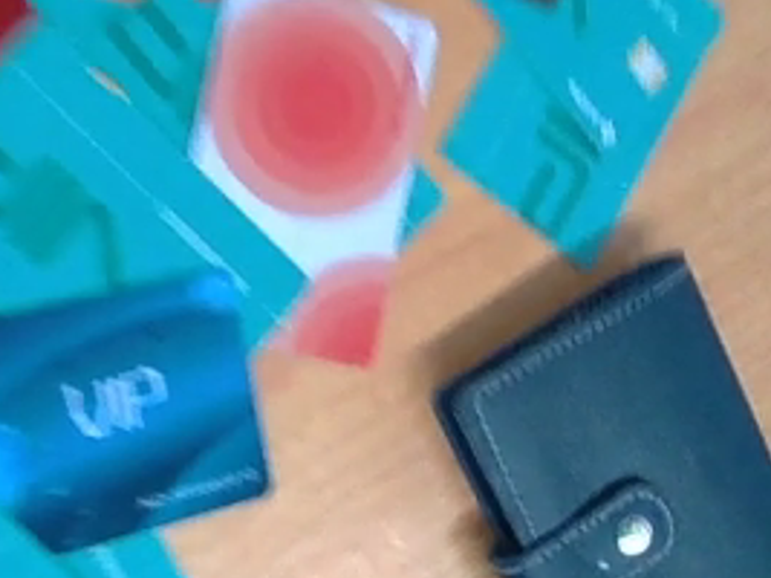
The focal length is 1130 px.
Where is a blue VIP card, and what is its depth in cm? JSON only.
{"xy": [99, 414], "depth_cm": 24.5}
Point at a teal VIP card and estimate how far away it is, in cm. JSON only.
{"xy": [578, 93], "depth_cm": 28.9}
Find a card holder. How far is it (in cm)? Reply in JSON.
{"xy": [610, 449], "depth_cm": 27.4}
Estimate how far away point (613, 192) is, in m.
0.293
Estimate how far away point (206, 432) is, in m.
0.253
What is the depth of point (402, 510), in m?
0.273
